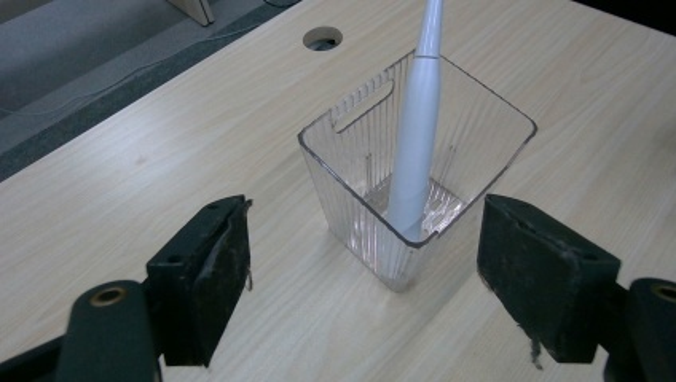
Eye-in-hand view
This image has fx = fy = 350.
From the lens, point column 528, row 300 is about 7.8 cm away.
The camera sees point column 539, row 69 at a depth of 37.3 cm.
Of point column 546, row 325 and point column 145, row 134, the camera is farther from point column 145, row 134.
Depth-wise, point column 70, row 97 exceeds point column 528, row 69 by 100.6 cm.
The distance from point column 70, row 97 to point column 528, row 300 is 176.2 cm.
